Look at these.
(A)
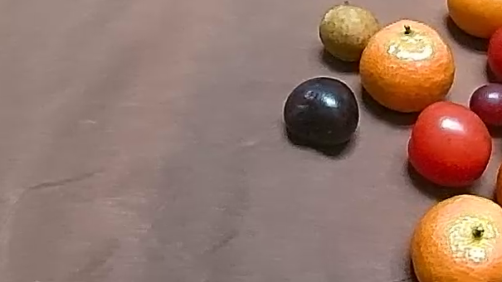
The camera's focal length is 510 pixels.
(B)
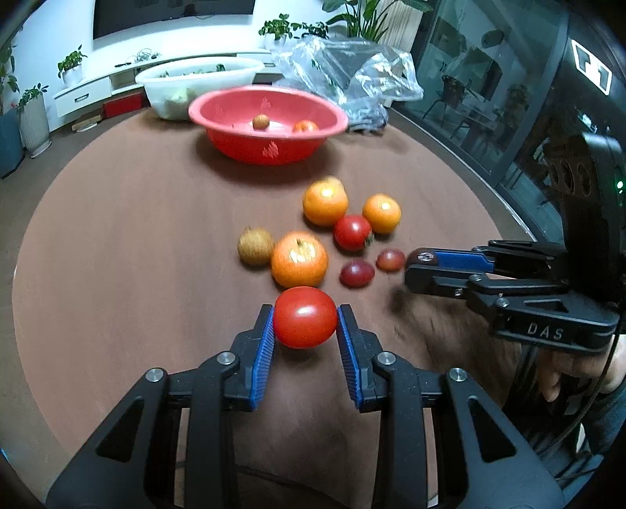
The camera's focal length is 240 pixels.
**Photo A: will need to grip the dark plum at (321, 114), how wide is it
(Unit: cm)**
3.0

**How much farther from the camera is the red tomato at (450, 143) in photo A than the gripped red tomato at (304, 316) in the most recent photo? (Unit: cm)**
7.4

